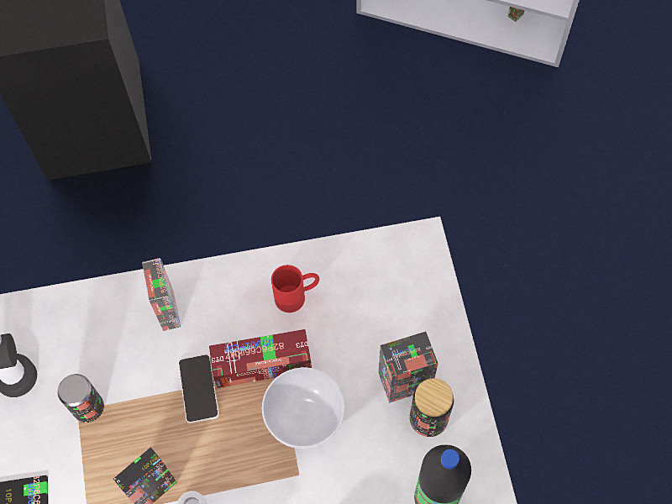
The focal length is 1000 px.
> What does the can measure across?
The real width of the can is roughly 0.06 metres.
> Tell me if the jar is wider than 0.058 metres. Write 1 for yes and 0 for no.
1
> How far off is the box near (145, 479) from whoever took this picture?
The box near (145, 479) has a depth from the camera of 1.84 metres.
